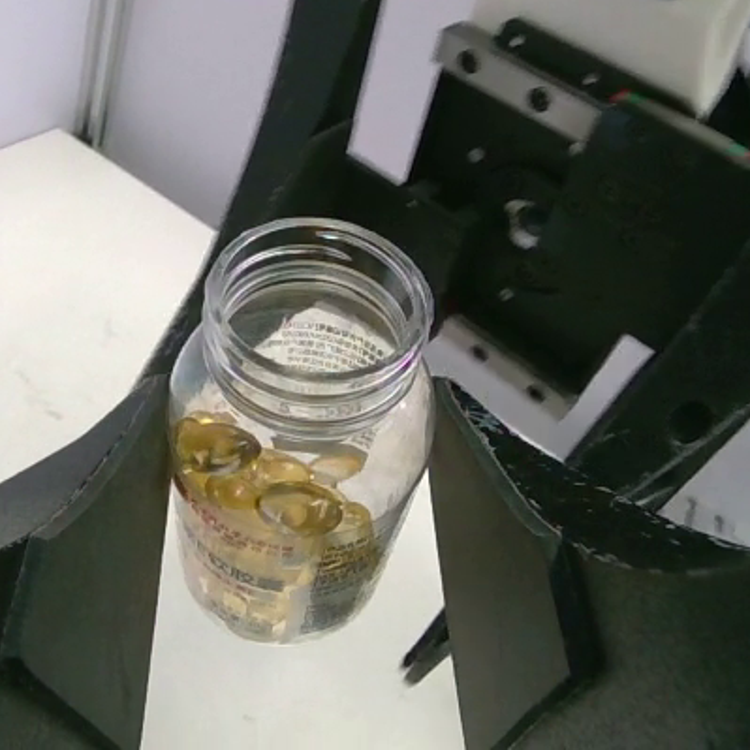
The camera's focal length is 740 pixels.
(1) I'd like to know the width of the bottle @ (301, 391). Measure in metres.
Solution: 0.046
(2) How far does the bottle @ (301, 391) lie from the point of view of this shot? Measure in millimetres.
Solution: 112
